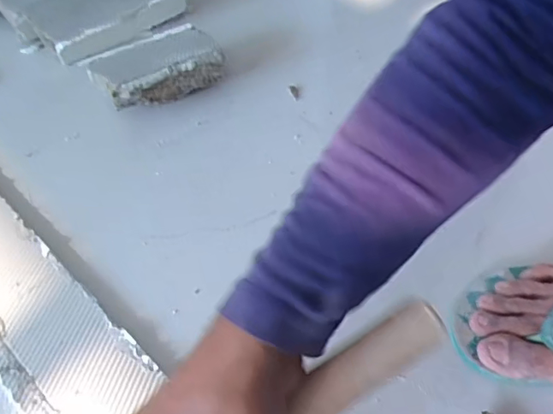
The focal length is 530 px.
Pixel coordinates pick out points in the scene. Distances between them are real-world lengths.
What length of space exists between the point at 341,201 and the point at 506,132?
3.89 inches

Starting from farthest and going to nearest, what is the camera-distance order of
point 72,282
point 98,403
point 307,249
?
point 72,282, point 98,403, point 307,249

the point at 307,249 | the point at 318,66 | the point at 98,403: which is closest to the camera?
the point at 307,249

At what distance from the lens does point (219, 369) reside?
25.8 centimetres

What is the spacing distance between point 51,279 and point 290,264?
0.995 feet

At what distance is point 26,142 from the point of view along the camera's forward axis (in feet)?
1.988

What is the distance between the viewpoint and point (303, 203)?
279mm

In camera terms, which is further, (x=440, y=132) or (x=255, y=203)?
(x=255, y=203)

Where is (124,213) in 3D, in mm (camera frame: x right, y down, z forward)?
(-153, 6, 538)

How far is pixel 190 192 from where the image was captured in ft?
1.797

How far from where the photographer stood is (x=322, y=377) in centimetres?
29.3

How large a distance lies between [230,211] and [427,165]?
290mm

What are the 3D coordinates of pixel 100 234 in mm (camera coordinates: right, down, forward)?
(-171, 27, 519)

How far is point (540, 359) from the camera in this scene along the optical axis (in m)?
0.398

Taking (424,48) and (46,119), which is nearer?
(424,48)

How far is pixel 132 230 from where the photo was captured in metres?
0.520

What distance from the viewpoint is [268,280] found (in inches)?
10.37

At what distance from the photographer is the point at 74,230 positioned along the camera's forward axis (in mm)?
522

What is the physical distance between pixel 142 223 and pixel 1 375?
0.178 meters

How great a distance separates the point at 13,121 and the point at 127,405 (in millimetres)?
390

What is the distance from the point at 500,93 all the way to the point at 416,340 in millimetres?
139

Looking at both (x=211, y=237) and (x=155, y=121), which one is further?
(x=155, y=121)

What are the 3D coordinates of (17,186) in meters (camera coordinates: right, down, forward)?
(-0.273, -0.021, 0.562)
